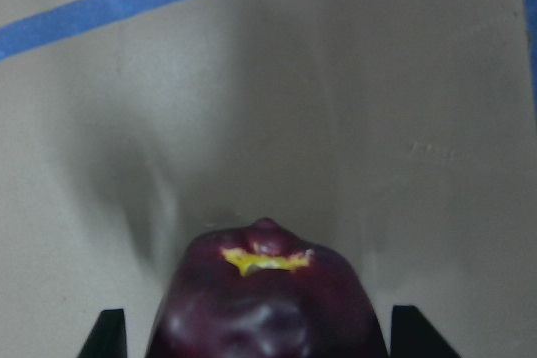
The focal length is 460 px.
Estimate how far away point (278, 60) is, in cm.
15.0
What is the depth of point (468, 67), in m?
0.147
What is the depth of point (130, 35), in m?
0.151
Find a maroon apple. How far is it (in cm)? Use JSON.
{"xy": [267, 311], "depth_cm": 13.3}
